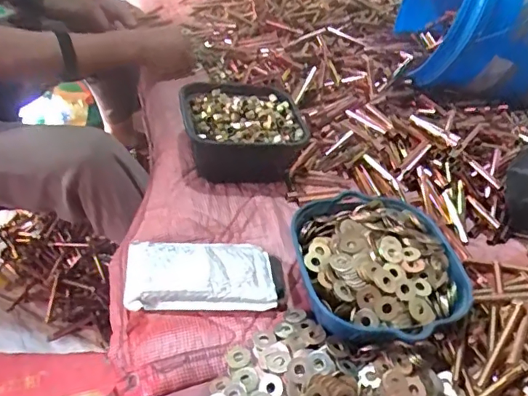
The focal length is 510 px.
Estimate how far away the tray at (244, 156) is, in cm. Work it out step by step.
Endpoints: (185, 131), (309, 131)
Real size ≈ 18.4 cm
Apparent size = 309 - 185 = 124 px
Distance from the camera = focal length * real size / apparent size = 510 * 18.4 / 124 = 75.7 cm
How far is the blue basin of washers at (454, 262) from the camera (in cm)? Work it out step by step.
Endpoints: (299, 271), (466, 271)
Real size ≈ 19.2 cm
Apparent size = 466 - 299 = 167 px
Distance from the camera = focal length * real size / apparent size = 510 * 19.2 / 167 = 58.6 cm
